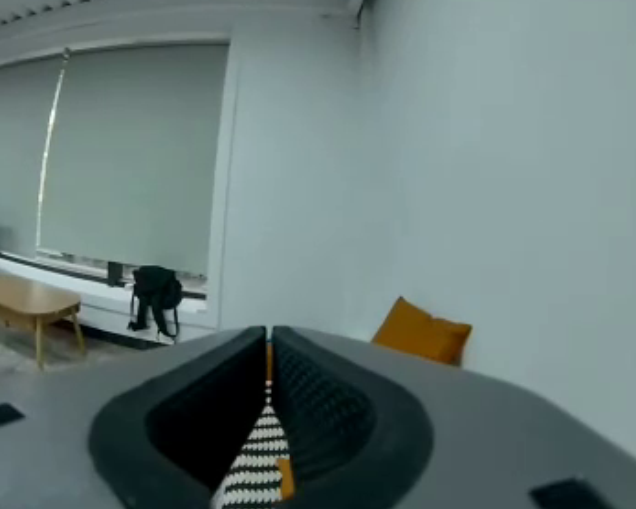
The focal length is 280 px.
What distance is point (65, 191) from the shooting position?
170.2 cm

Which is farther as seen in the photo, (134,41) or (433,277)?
(134,41)

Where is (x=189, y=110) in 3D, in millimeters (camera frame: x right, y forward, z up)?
(-932, 1685, 1022)

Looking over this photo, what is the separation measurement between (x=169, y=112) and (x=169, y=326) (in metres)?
1.555

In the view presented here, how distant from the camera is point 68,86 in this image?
154.7 centimetres

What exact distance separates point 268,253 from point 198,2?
1.959m

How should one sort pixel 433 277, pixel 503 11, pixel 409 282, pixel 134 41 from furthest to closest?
pixel 134 41 > pixel 409 282 > pixel 433 277 > pixel 503 11

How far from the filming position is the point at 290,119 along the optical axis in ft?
5.428

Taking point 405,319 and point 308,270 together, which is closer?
point 405,319

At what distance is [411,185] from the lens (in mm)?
1194

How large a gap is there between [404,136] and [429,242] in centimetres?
54.5

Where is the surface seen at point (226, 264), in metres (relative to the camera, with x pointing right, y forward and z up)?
(-0.590, 1.767, -0.080)

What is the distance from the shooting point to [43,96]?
1540 millimetres

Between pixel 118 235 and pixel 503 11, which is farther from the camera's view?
pixel 118 235

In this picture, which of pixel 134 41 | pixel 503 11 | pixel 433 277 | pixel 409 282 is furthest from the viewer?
pixel 134 41

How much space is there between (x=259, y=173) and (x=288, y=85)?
2.129 feet

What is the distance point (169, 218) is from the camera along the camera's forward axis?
1800mm

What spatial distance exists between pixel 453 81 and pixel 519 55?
1.050ft

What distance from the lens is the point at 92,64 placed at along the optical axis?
1.537m

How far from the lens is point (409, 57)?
1101mm

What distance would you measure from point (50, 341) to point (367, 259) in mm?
2423

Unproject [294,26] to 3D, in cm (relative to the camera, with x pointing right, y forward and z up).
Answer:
(-12.6, 155.7, 162.7)

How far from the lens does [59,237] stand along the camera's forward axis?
1.763 meters
